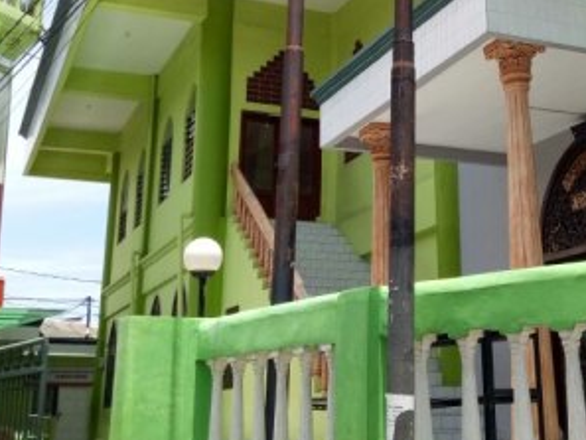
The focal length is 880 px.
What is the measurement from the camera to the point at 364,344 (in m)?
4.13

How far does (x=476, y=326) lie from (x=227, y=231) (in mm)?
10352

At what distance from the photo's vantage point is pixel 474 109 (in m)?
8.57

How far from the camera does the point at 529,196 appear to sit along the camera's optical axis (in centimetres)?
681

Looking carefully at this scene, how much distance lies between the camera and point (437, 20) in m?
7.55

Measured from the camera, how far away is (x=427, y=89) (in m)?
8.12

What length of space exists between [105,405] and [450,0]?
14683 millimetres

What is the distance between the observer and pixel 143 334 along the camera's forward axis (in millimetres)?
5537

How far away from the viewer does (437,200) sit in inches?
447

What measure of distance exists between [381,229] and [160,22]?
8.29 m

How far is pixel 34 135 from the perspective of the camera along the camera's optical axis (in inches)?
870

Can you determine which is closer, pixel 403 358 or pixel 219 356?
pixel 403 358

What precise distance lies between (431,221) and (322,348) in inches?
283

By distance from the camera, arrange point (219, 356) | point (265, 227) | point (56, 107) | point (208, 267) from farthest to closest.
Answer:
point (56, 107), point (265, 227), point (208, 267), point (219, 356)

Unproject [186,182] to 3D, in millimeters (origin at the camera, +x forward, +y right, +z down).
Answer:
(15762, -1855, -661)

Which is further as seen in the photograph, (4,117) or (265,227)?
(4,117)

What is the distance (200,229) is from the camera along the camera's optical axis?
45.8ft

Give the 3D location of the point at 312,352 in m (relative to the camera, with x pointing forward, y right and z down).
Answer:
(4.63, 0.11, 0.70)

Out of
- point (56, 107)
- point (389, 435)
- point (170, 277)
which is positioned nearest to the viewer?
point (389, 435)

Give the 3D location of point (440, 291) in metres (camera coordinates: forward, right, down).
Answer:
(3.92, 0.67, 0.32)

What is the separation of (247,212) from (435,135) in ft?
14.6

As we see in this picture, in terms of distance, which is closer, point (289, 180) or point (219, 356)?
point (219, 356)

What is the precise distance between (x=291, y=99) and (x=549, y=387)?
3073 mm
